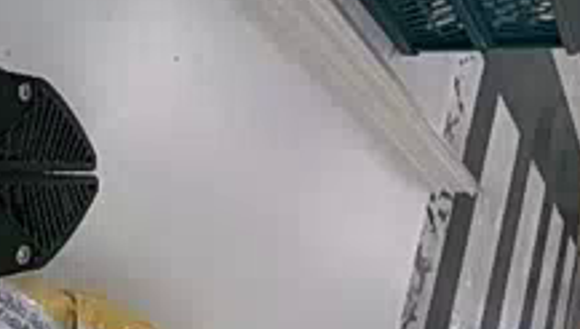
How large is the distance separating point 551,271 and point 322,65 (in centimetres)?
508.1

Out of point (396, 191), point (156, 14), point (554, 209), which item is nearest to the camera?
point (156, 14)

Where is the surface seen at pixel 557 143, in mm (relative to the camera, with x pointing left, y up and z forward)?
(-2076, 168, 4557)

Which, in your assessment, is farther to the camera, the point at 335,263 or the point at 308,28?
the point at 335,263

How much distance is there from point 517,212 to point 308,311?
11.958 feet

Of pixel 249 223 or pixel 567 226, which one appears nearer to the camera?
pixel 249 223

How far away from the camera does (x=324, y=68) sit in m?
0.37

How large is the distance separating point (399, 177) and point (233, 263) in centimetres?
20.7

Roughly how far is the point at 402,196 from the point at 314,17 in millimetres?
225

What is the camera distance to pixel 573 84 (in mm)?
4880

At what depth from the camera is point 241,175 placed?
326 mm

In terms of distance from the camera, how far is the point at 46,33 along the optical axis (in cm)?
22.4

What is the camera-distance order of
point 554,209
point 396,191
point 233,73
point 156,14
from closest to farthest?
point 156,14 → point 233,73 → point 396,191 → point 554,209

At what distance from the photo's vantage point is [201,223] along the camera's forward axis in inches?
11.96

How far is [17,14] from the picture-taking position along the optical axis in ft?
0.70

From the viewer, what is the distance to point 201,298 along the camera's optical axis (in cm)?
30.8

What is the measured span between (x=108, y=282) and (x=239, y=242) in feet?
0.29

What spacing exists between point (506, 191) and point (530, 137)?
1.897 ft

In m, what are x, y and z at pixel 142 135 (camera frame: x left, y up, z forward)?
(0.068, 0.014, 0.267)

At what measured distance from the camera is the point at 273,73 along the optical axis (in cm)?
33.8

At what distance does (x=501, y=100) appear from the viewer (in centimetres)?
327.1

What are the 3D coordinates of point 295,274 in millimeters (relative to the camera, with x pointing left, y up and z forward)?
(-3, -71, 379)
